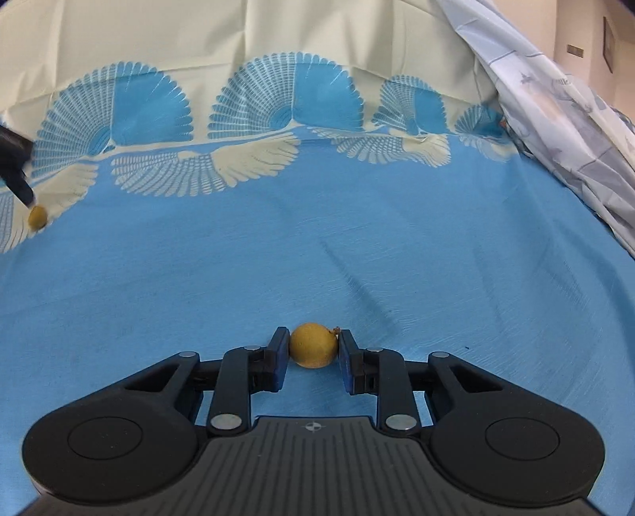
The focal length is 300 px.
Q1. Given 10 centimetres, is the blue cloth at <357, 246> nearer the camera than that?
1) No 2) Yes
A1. 1

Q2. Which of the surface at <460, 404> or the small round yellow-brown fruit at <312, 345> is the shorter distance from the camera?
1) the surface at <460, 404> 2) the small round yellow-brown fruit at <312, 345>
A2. 1

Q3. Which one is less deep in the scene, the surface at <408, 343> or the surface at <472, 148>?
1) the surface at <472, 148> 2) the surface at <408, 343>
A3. 2

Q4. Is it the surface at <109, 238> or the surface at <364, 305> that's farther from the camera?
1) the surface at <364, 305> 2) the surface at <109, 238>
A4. 2

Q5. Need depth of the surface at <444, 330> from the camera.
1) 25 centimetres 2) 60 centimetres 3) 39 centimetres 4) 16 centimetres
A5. 4

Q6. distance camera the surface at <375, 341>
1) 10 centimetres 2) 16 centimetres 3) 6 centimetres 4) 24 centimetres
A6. 2

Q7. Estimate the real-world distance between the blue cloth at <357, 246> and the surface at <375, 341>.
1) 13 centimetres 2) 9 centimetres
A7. 2

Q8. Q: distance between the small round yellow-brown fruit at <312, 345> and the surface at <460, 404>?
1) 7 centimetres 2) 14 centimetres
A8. 1

